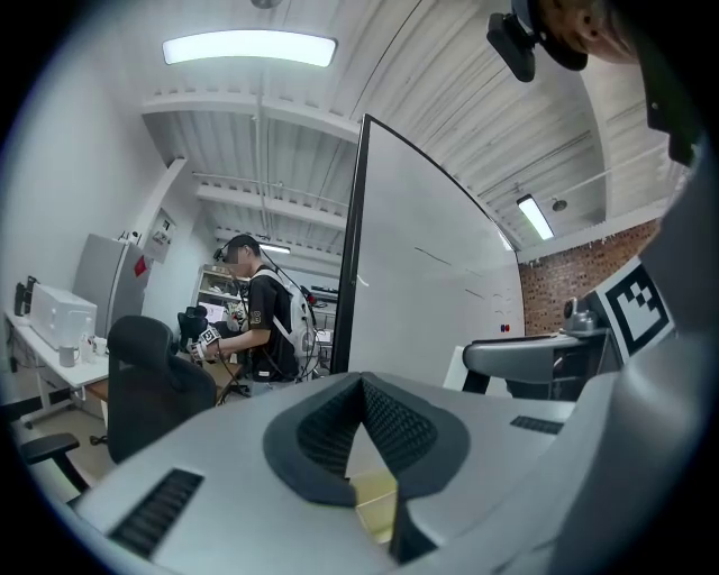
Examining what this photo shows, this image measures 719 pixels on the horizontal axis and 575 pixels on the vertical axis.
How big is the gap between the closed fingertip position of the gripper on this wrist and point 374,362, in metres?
0.131

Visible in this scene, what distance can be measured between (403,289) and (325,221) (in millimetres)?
2762

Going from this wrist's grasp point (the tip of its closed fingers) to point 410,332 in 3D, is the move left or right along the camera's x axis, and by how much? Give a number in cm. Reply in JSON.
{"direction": "right", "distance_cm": 7.7}

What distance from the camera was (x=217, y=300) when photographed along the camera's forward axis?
316.7 cm

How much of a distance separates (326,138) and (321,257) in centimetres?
304.2

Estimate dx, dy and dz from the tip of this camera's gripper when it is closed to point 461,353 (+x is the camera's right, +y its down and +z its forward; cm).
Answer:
(8.4, 0.9, 2.5)

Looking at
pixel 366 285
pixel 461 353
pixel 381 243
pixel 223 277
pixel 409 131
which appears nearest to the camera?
pixel 461 353

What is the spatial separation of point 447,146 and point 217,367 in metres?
3.015

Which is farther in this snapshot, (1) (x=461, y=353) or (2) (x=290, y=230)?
(2) (x=290, y=230)

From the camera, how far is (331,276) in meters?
4.793

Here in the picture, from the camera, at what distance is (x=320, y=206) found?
104.10 inches

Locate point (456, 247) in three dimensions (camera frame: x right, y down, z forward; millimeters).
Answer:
(260, -101, 414)

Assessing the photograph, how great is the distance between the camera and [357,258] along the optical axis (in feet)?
0.798

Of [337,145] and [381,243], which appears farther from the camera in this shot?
[337,145]

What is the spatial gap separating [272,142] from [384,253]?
222.8cm

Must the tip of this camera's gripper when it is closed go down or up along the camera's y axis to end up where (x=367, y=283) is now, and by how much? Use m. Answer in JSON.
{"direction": "up", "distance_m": 0.056}

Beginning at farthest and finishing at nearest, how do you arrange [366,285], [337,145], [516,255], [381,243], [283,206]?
[283,206] > [337,145] > [516,255] > [381,243] > [366,285]

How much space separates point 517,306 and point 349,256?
1.027m

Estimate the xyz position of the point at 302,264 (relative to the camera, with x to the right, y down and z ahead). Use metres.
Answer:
(-1.521, -0.551, 4.376)

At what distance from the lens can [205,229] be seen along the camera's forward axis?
2760mm

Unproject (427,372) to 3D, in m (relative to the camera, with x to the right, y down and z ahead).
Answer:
(0.124, 0.160, 0.279)

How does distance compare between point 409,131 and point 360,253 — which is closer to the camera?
point 360,253

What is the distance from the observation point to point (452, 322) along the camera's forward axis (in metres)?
0.343

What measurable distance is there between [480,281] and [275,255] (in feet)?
14.992

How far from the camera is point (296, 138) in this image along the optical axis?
4.763 feet

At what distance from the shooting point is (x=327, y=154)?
1674mm

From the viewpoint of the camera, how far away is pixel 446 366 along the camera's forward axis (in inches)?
12.24
